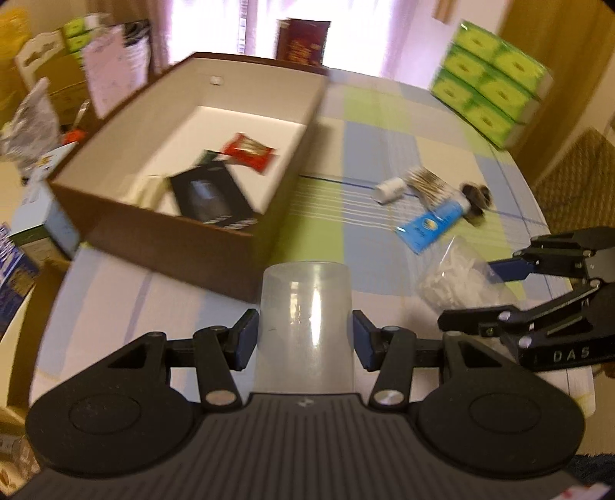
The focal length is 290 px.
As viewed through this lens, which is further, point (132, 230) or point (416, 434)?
point (132, 230)

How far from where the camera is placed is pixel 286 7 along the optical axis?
3.599ft

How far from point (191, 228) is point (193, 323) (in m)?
0.116

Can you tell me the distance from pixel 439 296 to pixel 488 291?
0.145ft

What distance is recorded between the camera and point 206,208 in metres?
0.295

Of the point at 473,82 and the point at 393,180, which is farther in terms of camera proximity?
the point at 473,82

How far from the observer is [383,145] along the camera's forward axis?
0.485 metres

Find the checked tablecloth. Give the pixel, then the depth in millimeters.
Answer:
(381, 154), 467 millimeters

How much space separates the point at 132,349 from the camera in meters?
0.077

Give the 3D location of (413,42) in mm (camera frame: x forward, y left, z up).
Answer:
(1069, -527, 994)

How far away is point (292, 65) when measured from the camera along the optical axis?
39.3 cm

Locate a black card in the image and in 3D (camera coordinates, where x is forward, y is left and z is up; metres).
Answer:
(210, 194), at (0.306, 0.107, 0.057)

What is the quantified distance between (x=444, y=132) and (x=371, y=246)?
401mm

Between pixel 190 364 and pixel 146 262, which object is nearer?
pixel 190 364

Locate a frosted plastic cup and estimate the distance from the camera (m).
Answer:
(306,308), 0.134 m

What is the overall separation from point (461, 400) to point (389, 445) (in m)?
0.022

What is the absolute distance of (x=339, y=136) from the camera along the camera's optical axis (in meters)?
0.479

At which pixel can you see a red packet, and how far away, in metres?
(252,152), 0.393 metres

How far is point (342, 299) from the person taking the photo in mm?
139

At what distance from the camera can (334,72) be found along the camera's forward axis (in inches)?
25.50

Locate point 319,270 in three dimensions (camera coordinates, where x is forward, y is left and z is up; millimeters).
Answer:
(146, -7, -13)

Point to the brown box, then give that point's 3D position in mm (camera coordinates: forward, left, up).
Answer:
(185,235), at (210, 94, 8)
